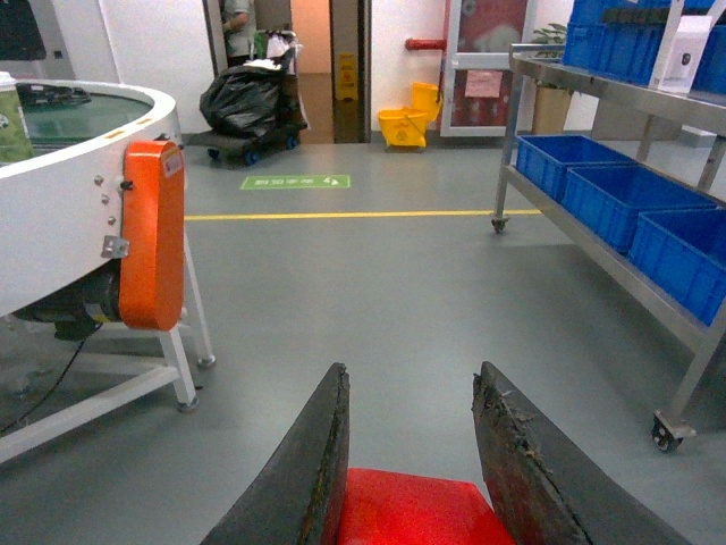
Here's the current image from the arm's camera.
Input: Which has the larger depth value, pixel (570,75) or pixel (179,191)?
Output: pixel (570,75)
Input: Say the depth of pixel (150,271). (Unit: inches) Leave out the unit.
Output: 40.1
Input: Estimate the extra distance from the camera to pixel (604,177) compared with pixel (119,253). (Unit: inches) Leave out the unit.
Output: 33.6
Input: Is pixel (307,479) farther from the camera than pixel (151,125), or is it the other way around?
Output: pixel (151,125)
